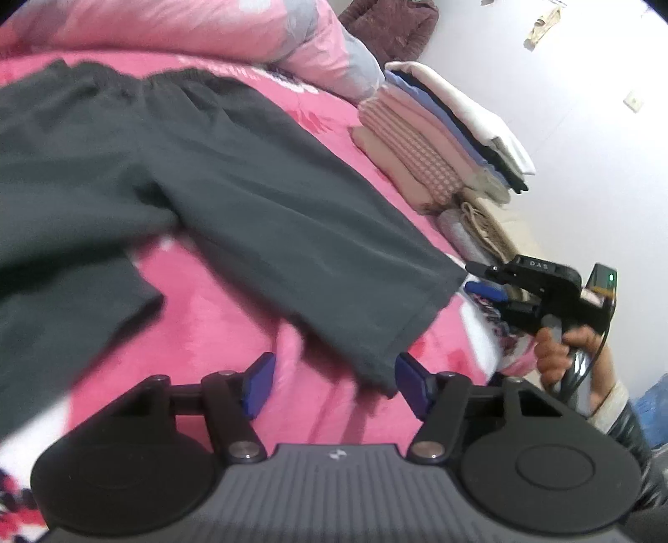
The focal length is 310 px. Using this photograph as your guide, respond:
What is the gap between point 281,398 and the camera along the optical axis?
0.514 feet

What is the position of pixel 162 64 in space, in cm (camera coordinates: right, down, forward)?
(-31.3, -39.6, 38.7)

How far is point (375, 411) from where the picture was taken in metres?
0.191

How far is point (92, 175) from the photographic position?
15.4 centimetres

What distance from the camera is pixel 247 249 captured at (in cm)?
19.0

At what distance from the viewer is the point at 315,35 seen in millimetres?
654

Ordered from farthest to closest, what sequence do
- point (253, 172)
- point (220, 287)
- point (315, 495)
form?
point (253, 172), point (220, 287), point (315, 495)

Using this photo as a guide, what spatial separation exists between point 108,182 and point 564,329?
44.0 cm

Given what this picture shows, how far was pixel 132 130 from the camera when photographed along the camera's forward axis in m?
0.219

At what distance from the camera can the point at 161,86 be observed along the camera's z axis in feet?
0.980

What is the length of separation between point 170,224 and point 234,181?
90 millimetres

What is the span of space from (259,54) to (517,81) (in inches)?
48.69

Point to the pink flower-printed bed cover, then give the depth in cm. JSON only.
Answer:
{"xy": [217, 317], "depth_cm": 17.4}

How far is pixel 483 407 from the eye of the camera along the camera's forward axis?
3.36 inches

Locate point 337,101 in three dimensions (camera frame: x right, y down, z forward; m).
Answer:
(0.004, -0.551, 0.817)

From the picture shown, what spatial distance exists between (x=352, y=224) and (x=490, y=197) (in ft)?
1.186

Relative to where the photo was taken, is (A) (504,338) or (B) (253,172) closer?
(B) (253,172)

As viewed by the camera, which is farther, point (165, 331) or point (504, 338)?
point (504, 338)

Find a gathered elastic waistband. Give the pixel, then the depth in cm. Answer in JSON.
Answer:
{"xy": [186, 77], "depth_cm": 33.9}
